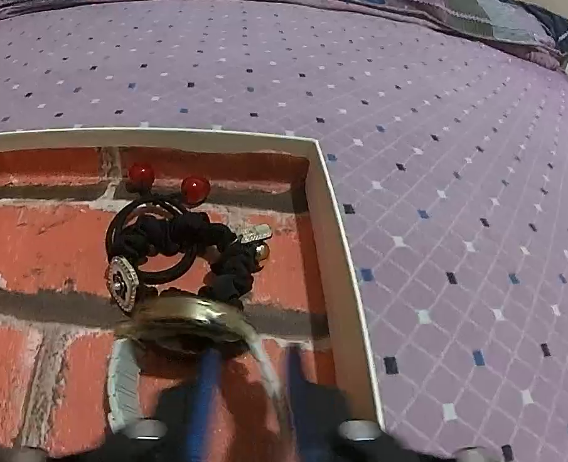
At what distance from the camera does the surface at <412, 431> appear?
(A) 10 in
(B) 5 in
B
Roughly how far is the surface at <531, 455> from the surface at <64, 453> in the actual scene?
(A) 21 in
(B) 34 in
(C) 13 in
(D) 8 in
D
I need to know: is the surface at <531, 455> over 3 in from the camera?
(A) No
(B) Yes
B
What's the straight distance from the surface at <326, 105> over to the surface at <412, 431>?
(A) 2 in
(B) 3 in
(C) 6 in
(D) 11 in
D
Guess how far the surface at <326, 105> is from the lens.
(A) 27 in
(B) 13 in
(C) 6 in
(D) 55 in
B
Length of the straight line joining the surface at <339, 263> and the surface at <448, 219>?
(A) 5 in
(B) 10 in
A
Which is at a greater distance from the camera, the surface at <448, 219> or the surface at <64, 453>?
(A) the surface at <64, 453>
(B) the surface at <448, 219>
B
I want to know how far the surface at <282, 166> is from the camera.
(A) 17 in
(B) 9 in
B
